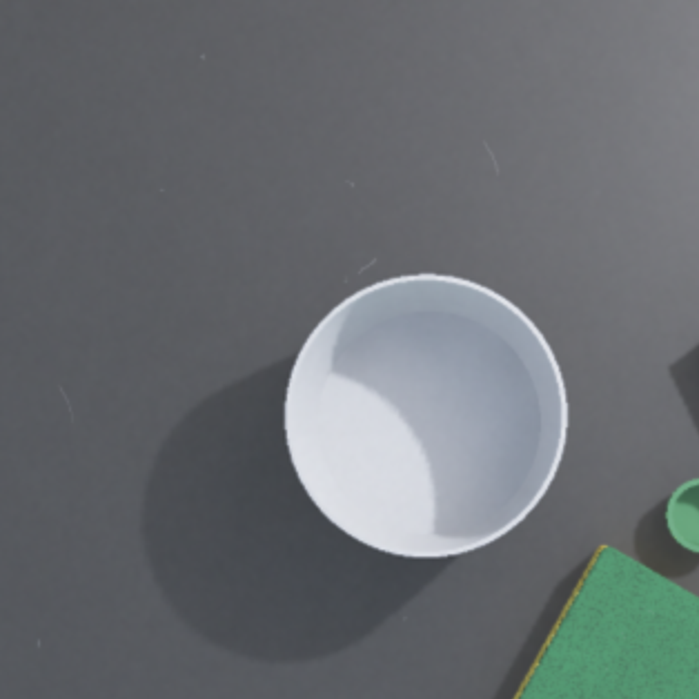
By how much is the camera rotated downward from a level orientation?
About 83°.

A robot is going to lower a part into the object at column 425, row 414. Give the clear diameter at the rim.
About 4.4 in.

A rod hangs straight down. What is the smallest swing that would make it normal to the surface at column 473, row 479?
About 0°.

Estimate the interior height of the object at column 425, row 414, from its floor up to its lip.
About 2.5 in.

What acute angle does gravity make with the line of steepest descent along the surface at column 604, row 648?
About 90°.

